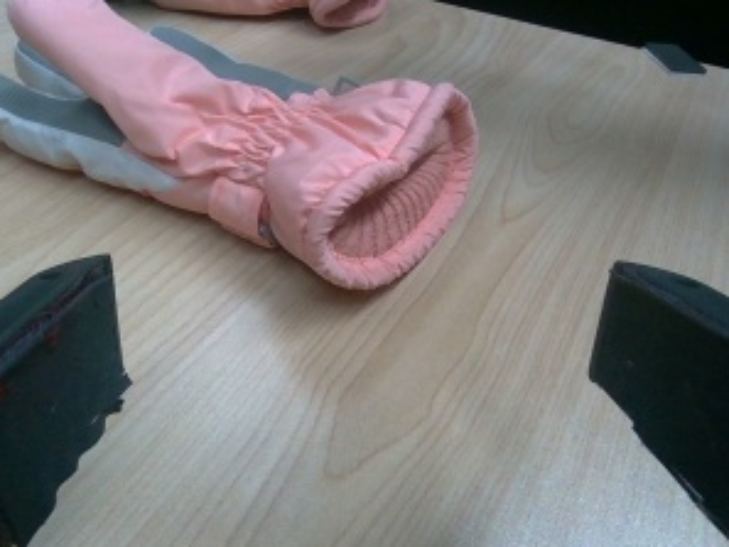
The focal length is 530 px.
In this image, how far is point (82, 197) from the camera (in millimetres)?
201

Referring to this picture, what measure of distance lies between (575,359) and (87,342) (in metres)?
0.140

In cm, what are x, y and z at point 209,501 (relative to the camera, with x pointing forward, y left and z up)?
(12.3, 3.7, -5.4)

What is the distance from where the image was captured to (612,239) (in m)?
0.216

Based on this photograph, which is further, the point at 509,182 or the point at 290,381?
the point at 509,182

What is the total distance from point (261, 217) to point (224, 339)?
0.141ft

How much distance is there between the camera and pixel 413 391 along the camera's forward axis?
15.3cm

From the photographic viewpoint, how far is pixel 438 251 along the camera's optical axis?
19.9 cm

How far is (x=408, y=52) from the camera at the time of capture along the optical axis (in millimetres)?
339

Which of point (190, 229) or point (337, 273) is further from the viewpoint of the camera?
point (190, 229)

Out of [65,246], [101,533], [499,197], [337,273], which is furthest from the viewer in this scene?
[499,197]

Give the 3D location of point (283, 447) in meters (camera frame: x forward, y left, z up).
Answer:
(0.136, 0.021, -0.045)

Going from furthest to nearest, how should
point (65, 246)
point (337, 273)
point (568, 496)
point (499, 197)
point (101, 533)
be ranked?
point (499, 197) → point (65, 246) → point (337, 273) → point (568, 496) → point (101, 533)

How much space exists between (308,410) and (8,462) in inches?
3.49

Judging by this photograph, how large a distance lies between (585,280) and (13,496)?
7.16 inches

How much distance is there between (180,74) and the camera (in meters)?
0.179

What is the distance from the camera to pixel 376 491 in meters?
0.131

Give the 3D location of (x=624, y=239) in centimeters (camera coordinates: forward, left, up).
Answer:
(21.7, -10.0, 1.3)

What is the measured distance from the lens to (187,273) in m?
0.177

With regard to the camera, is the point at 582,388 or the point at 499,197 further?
the point at 499,197

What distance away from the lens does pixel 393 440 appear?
14.1 centimetres

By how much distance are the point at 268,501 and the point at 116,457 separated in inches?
1.57

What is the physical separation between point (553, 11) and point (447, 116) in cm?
30.4
